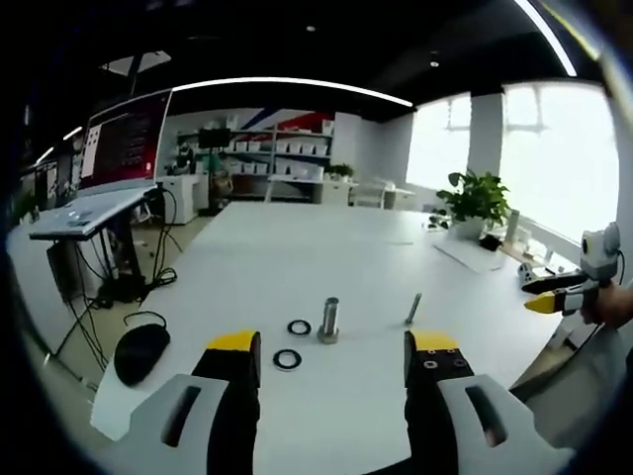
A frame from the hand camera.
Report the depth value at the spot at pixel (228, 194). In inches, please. approximately 154.3 in
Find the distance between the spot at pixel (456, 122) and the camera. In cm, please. approximately 260.2 cm
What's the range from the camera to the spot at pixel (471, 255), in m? approximately 0.670 m
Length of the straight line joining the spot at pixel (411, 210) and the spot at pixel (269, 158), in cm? approximately 364.7 cm
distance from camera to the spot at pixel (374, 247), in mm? approximately 642 mm
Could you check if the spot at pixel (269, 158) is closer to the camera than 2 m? no
